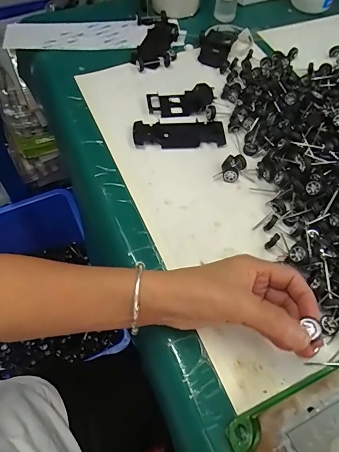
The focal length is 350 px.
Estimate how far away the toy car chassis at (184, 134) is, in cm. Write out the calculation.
Endpoints: (132, 134), (224, 135)
Physical size ≈ 12.7 cm
Size in the image = √((224 - 132)² + (135 - 134)²) = 92 px
Distance from the camera = focal length × physical size / size in the image = 350 × 12.7 / 92 = 48.3 cm
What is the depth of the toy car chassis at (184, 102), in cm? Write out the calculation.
Endpoints: (148, 109), (213, 95)
Physical size ≈ 9.7 cm
Size in the image = √((213 - 148)² + (109 - 95)²) = 66 px
Distance from the camera = focal length × physical size / size in the image = 350 × 9.7 / 66 = 51.4 cm
